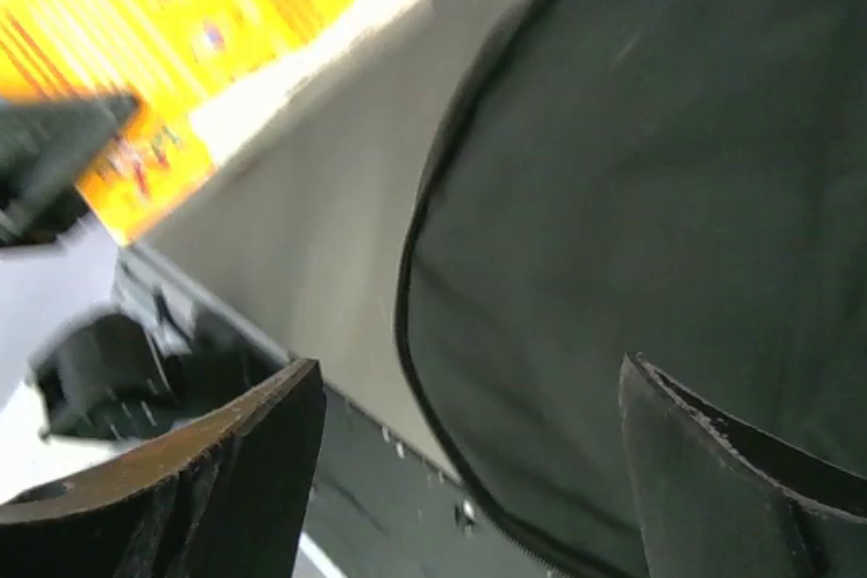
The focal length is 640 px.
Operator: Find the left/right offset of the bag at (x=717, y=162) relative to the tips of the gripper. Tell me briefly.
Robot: Maybe 3.5 inches right.
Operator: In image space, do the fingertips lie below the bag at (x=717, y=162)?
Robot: Yes.
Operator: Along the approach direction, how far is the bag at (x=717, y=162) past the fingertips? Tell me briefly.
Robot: 4.1 inches more.
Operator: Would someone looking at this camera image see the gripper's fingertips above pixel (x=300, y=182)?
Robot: No.
